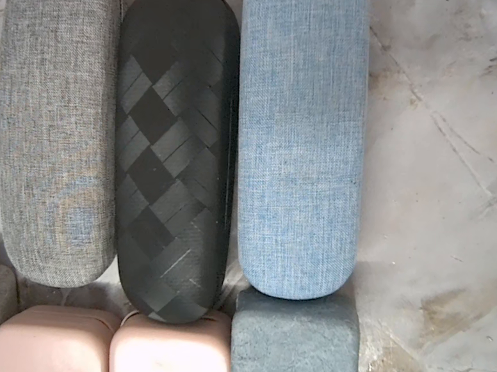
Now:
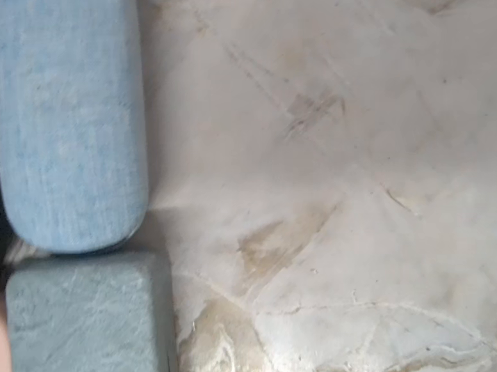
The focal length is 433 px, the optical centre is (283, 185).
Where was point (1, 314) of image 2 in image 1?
[226, 342]
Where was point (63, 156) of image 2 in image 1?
[298, 223]
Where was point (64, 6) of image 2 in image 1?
[316, 91]
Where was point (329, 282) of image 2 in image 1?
out of view
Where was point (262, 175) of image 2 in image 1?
[453, 245]
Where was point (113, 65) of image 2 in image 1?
[351, 147]
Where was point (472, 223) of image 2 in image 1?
out of view
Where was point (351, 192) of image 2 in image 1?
out of view
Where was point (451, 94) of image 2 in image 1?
out of view
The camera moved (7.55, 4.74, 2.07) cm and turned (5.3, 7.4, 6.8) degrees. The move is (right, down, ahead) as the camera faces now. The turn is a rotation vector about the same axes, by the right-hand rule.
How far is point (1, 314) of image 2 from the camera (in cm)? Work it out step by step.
Match in image 1: (226, 342)
Lens distortion: small, but non-square pixels can throw off triangulation
Depth ≈ 19.2 cm
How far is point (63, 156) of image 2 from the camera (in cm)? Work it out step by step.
Match in image 1: (298, 223)
Lens distortion: small
With the camera's turn undone = (298, 223) rotated by (-5.3, -7.4, -6.8) degrees = (249, 265)
Disparity in x = 249 − 63 = 186 px
Pixels from centre = 249 − 283 = -34 px
Depth = (focal length × move right − pixels from centre × move ahead) ÷ disparity = (433 × 7.55 − (-34) × 2.07) ÷ 186 = (3269.15 − (-70.38)) ÷ 186 = 3339.53 ÷ 186 = 18.0 cm
